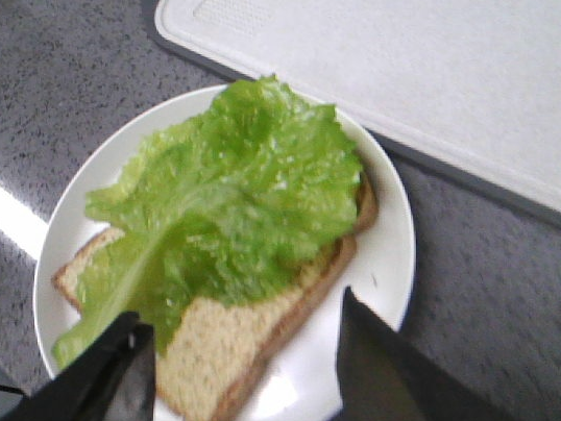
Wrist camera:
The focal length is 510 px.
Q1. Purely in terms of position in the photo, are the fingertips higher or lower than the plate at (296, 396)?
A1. higher

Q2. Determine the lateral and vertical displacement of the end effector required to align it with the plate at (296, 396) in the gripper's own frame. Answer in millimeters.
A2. 23 mm right and 76 mm down

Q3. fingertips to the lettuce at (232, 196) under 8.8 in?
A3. yes

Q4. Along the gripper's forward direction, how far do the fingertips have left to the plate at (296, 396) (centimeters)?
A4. approx. 7.2 cm

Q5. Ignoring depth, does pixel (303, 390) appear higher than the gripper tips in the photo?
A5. no

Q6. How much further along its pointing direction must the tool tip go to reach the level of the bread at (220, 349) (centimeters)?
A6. approx. 8.2 cm

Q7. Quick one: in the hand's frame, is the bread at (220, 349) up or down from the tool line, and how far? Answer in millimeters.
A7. 61 mm down

